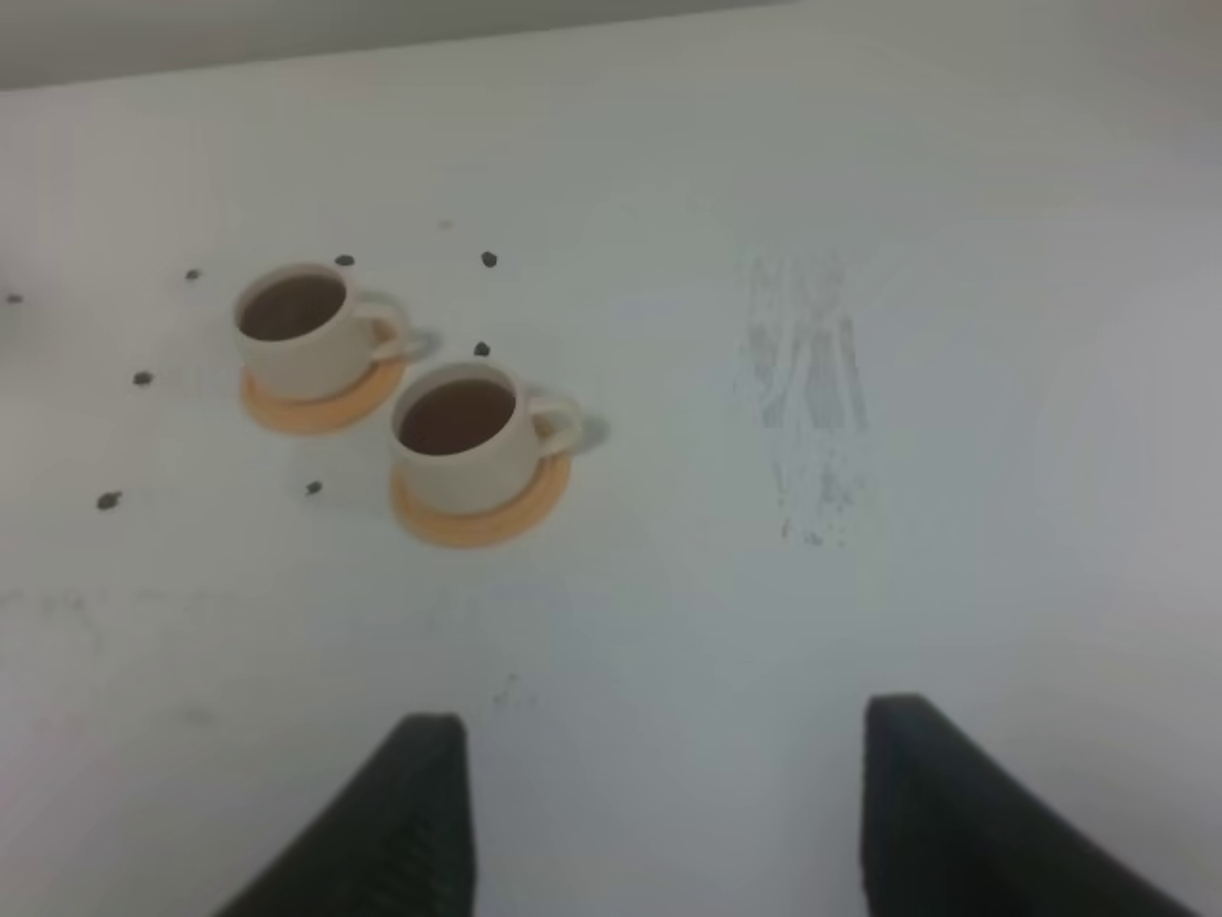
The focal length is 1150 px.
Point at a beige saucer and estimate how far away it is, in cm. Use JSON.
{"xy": [308, 419], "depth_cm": 49.8}
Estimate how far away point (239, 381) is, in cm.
52.5
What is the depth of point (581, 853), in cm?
36.1
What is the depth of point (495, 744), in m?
0.390
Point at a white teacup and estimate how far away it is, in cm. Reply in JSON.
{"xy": [478, 478], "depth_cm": 43.1}
